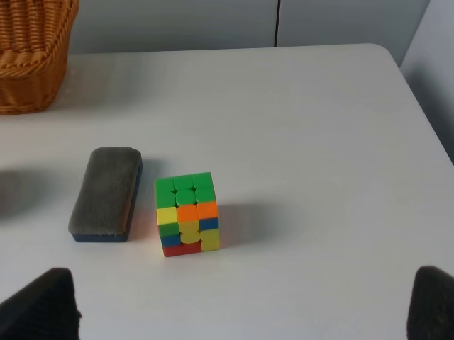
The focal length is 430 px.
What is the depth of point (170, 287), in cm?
39.7
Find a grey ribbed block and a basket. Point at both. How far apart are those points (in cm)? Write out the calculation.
Grey ribbed block: at (101, 216), depth ≈ 41.4 cm
Basket: at (35, 26), depth ≈ 62.7 cm
Gap across the image ≈ 29.5 cm
Depth gap = 62.7 - 41.4 = 21.3 cm
Total distance = √(gap across the image² + depth gap²) = √(29.5² + 21.3²) = 36.4 cm
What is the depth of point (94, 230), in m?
0.40
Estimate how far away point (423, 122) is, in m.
0.55
